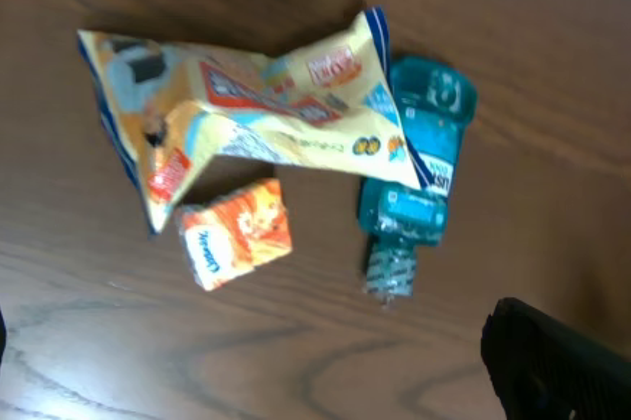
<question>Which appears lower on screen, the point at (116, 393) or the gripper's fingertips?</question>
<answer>The point at (116, 393) is lower in the image.</answer>
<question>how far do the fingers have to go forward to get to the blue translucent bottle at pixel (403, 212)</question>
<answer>8.4 inches more.</answer>
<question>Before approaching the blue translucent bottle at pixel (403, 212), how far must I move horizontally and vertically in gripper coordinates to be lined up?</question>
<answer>It's 4.2 inches right and 4.2 inches down.</answer>
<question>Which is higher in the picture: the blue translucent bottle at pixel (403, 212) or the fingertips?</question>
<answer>The blue translucent bottle at pixel (403, 212) is higher in the picture.</answer>
